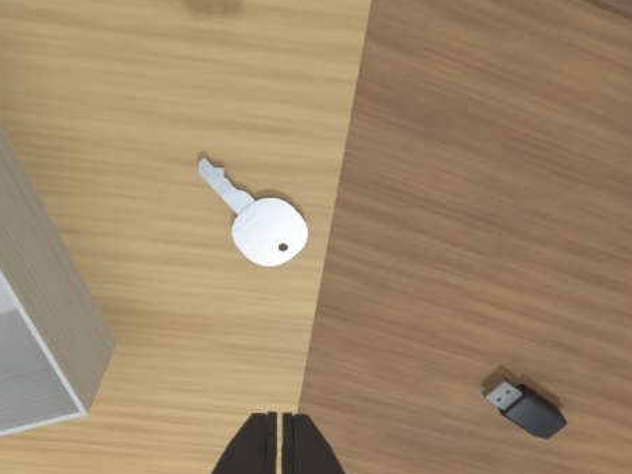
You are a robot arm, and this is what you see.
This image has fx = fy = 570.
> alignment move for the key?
0.4 inches to the left, then 0.9 inches up.
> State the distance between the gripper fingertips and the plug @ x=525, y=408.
Around 6.4 inches.
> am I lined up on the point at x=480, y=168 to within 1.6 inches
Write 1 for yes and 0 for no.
0
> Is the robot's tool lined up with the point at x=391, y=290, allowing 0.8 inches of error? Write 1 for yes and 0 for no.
0
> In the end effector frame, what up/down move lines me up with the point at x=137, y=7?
3.8 inches up.
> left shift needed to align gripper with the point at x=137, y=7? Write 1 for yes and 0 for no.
1
